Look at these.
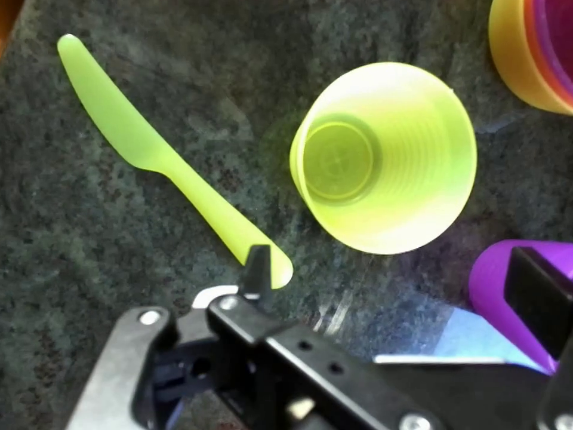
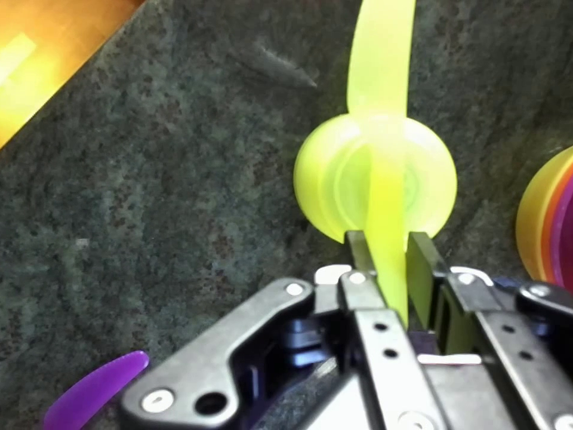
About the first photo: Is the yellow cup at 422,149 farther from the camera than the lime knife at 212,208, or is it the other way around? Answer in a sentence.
The lime knife is deeper.

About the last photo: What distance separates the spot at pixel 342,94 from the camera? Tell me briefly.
About 0.250 m.

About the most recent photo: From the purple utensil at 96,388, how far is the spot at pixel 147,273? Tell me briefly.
Roughly 0.078 m in a straight line.

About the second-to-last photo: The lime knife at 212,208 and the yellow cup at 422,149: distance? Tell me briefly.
Just about 0.116 m.

